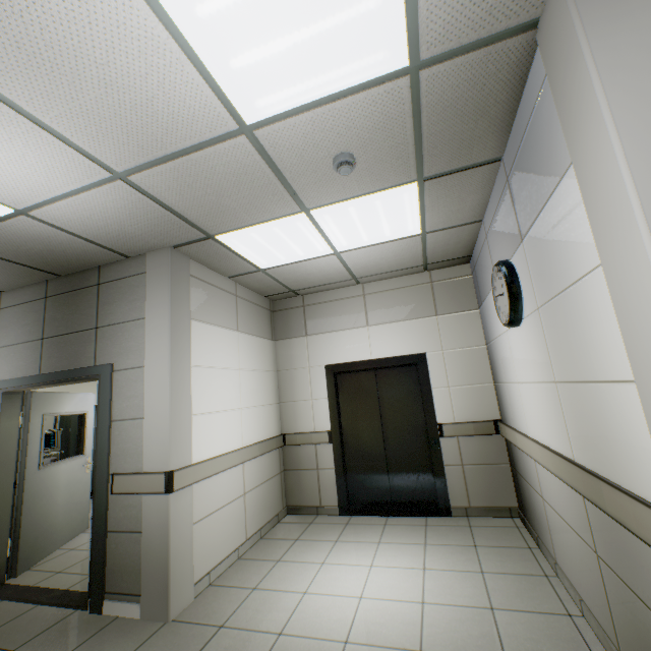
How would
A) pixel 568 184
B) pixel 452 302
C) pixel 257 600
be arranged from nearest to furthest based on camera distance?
1. pixel 568 184
2. pixel 257 600
3. pixel 452 302

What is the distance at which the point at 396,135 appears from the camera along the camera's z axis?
2.14 meters

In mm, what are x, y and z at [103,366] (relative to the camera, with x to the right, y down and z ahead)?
(-2256, 418, 3305)

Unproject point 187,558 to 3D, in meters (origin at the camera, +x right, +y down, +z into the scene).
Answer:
(-1.23, 2.09, 2.91)

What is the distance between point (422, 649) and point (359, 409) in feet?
9.43

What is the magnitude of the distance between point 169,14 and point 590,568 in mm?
3718

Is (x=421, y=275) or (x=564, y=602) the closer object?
(x=564, y=602)

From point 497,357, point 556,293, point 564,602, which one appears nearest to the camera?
point 556,293

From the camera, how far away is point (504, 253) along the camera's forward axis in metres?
2.83

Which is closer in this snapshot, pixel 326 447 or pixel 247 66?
pixel 247 66

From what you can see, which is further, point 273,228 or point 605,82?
point 273,228

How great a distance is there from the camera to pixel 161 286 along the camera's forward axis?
3.25 meters

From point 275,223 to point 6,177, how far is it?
188 centimetres

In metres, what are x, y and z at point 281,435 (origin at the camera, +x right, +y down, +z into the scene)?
(-0.67, 1.68, 4.95)

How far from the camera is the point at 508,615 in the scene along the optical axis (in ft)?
7.68

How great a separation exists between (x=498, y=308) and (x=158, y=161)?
302 centimetres

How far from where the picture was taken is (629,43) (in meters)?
1.19

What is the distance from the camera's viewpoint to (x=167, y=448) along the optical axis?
9.56 feet

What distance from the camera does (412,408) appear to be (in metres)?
4.64

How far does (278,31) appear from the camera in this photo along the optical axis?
146 cm

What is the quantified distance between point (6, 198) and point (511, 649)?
4596 millimetres

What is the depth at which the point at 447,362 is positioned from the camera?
4.50 meters

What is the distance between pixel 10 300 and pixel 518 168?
550 cm
